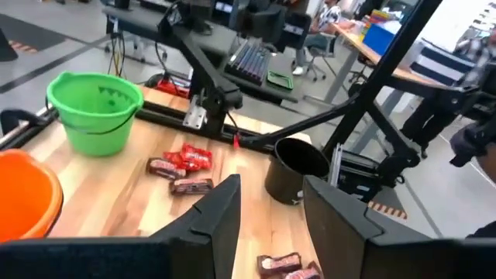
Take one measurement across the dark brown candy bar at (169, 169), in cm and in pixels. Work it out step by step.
True size ≈ 8.6 cm
Edges: (147, 163), (185, 174)
Apparent size = √((185 - 147)² + (174 - 163)²) = 40 px
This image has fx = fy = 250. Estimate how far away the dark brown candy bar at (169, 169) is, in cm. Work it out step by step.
Distance from the camera = focal length × true size / apparent size = 250 × 8.6 / 40 = 53.8 cm
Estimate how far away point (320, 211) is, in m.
0.086
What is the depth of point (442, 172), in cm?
324.4
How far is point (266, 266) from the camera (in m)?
0.457
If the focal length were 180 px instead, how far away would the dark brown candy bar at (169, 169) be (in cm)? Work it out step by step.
Distance from the camera = focal length × true size / apparent size = 180 × 8.6 / 40 = 38.7 cm
